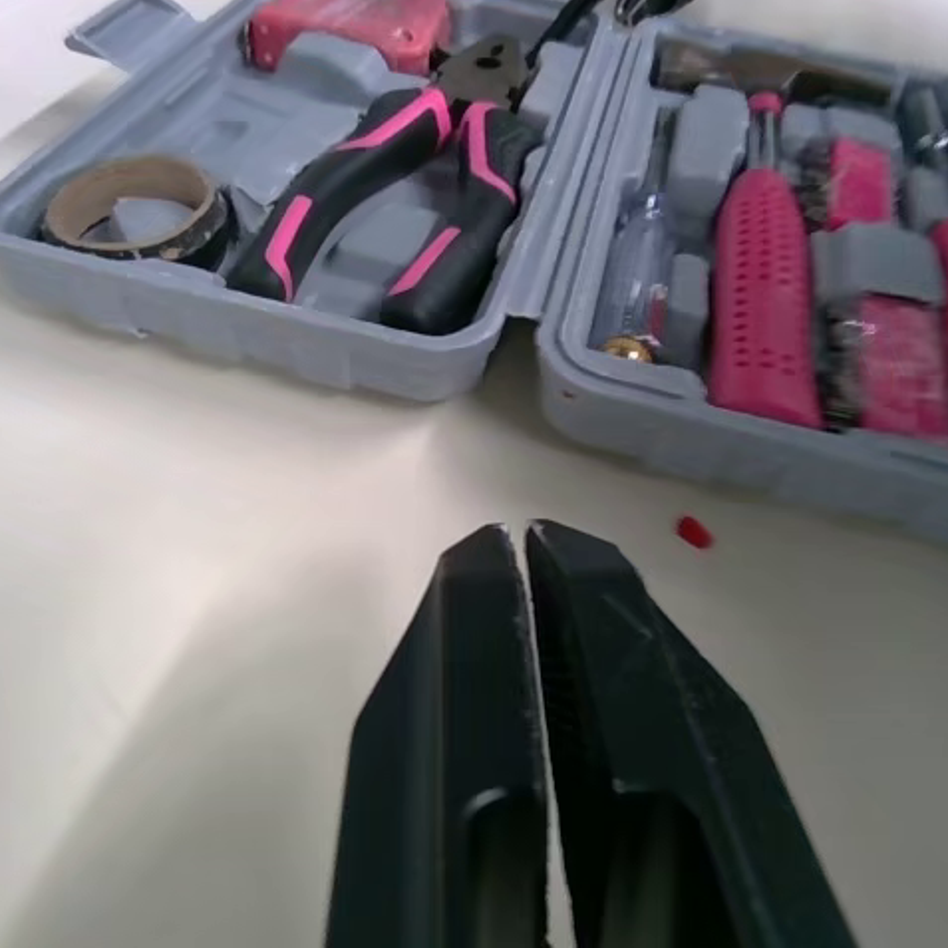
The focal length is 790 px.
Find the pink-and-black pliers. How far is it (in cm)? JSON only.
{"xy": [466, 104], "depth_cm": 22.0}
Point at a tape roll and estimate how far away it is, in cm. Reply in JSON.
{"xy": [84, 201], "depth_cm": 18.2}
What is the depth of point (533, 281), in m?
0.171
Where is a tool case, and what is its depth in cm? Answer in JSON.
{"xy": [195, 104], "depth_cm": 22.3}
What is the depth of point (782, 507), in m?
0.152
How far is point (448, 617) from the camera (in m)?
0.075
